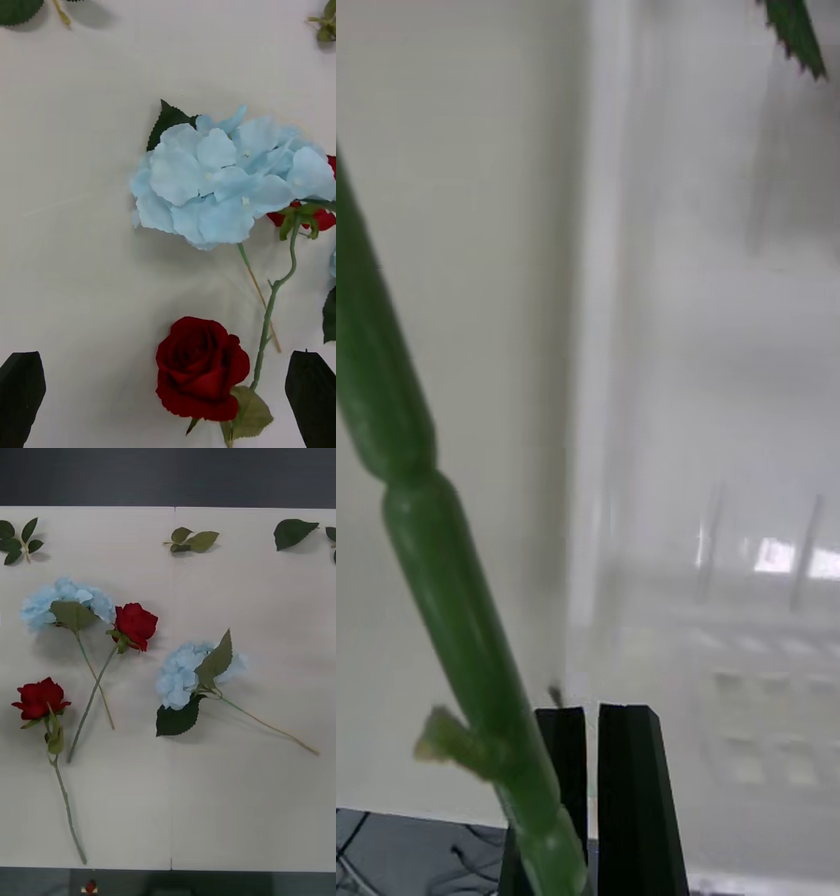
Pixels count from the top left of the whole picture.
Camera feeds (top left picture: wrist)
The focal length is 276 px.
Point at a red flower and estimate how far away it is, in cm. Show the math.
Pixel: (199, 367)
Opposite edges: (157, 361), (244, 377)
Span in pixels = sqrt((244 - 157)^2 + (377 - 361)^2) = 88 px
True span: about 7.4 cm
Distance from the camera = focal length * true span / span in pixels = 276 * 7.4 / 88 = 23.2 cm
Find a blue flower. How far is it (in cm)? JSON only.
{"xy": [224, 183], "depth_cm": 17.7}
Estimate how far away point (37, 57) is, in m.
0.224
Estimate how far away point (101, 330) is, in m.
0.250
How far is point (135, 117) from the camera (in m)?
0.257
